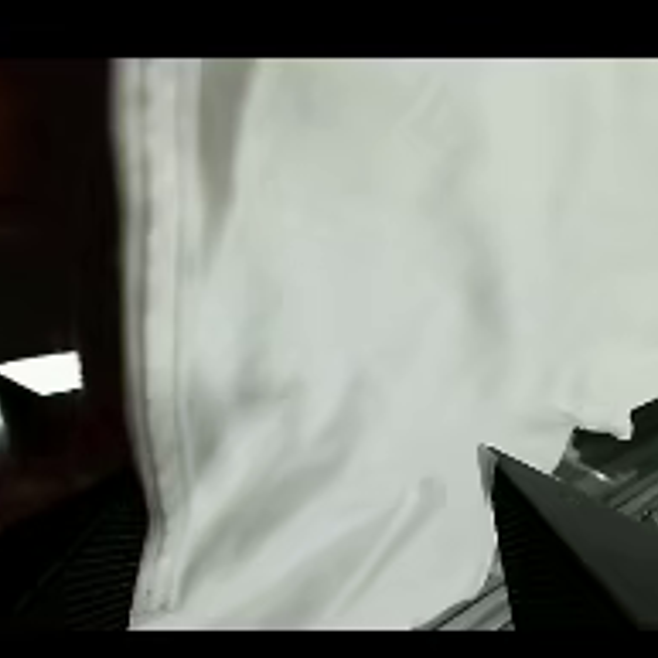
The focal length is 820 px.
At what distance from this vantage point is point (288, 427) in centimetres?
20.1

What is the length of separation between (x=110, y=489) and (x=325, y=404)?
0.325ft

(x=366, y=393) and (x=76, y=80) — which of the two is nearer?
(x=76, y=80)

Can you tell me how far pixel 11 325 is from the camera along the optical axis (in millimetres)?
127

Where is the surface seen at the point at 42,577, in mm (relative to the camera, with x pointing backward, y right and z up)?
(-87, -31, -27)

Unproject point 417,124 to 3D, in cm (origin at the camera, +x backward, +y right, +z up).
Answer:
(-16.4, 1.8, 4.1)

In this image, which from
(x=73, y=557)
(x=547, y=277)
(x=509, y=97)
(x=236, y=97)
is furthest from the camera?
(x=547, y=277)

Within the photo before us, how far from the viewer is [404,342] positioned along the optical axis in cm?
21.4

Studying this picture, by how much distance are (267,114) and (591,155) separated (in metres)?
0.117

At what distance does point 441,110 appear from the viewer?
0.166 m

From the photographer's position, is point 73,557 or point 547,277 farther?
point 547,277

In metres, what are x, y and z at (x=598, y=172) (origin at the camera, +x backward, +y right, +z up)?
(-0.229, 0.074, 0.043)

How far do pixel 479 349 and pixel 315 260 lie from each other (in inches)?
3.72

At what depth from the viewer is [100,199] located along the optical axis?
124 millimetres

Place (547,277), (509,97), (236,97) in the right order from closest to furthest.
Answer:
(236,97), (509,97), (547,277)

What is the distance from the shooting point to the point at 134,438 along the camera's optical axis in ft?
0.536

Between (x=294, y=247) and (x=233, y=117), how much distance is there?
35 mm

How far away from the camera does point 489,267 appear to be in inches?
8.68

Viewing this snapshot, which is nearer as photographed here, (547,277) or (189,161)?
(189,161)

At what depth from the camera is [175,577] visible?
0.685 feet

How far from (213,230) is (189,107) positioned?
0.082 ft

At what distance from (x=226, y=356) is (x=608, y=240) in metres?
0.148

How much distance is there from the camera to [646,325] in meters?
0.341
